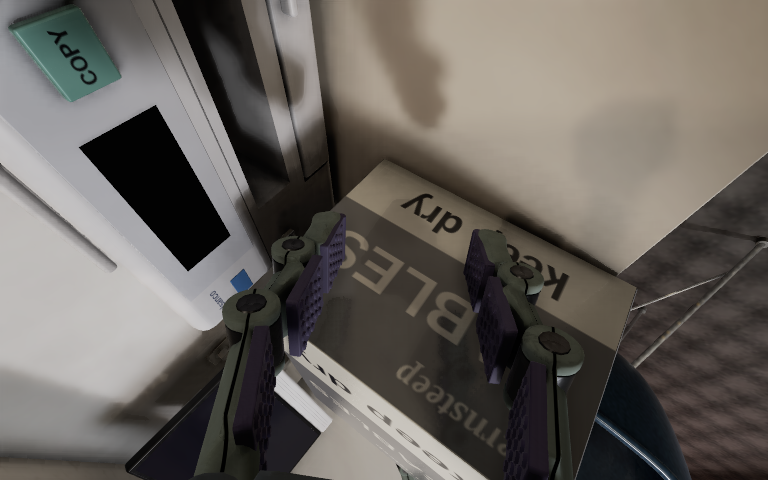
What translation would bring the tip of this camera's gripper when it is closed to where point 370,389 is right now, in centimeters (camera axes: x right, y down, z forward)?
(-1.4, 5.4, 1.1)

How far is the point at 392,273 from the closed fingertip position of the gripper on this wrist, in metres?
0.043

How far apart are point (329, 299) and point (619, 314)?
142 mm

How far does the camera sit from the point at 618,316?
0.563 ft

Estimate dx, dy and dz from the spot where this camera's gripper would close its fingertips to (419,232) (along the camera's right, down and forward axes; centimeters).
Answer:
(1.2, -1.4, 5.8)

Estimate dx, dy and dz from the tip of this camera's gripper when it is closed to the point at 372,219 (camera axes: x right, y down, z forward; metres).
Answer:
(-0.015, -0.021, 0.062)

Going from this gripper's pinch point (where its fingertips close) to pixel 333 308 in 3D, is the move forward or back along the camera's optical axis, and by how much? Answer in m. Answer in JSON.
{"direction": "forward", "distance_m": 0.031}

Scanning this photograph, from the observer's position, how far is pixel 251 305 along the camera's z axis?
0.308ft

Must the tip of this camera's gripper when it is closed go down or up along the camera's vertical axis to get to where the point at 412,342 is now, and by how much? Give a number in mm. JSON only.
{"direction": "down", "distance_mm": 37}

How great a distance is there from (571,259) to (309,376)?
19.8 cm

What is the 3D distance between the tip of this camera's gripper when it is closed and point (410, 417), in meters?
0.063

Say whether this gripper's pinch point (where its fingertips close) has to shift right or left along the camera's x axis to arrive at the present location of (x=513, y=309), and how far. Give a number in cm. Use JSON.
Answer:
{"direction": "right", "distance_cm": 3.0}

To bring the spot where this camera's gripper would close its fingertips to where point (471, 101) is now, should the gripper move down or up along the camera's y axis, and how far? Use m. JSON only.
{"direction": "up", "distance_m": 0.074}

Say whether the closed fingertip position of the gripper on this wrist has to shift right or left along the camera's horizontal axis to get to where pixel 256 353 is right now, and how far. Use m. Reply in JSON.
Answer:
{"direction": "left", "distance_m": 0.038}

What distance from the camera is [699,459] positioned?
1.508m

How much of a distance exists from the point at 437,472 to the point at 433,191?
0.165 meters

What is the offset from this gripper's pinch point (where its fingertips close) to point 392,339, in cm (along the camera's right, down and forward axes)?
(-0.4, 3.6, 2.3)

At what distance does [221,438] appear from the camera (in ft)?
0.226

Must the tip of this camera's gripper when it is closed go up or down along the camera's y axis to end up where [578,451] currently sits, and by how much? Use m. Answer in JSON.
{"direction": "down", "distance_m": 0.074}

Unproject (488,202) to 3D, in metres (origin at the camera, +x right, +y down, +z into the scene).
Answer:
(0.060, -0.022, 0.203)
